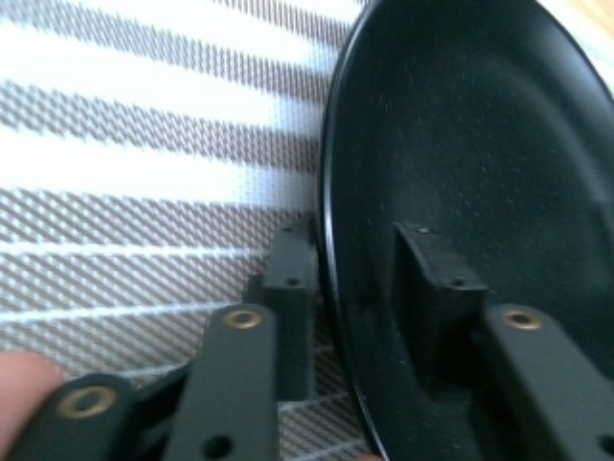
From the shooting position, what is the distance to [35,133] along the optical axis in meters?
0.086

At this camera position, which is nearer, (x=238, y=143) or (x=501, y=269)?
(x=238, y=143)

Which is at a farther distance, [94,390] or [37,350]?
[37,350]

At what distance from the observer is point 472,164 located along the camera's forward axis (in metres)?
0.159

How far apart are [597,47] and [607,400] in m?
0.318

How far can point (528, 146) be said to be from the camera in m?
0.181

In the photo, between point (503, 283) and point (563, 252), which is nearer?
point (503, 283)

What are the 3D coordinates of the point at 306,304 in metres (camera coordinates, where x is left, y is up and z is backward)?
(0.000, -0.013, -0.074)

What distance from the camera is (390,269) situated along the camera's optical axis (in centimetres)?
10.8

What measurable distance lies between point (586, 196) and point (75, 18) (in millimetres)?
215

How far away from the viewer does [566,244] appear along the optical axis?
183 mm

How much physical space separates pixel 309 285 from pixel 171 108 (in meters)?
0.058

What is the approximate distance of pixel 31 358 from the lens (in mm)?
67

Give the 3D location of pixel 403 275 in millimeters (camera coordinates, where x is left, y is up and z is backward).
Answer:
(-22, -10, -92)

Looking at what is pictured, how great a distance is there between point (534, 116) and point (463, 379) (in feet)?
0.506

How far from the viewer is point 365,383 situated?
89 mm

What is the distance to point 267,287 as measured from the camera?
0.243 ft

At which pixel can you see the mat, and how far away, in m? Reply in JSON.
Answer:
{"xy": [85, 164], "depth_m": 0.090}
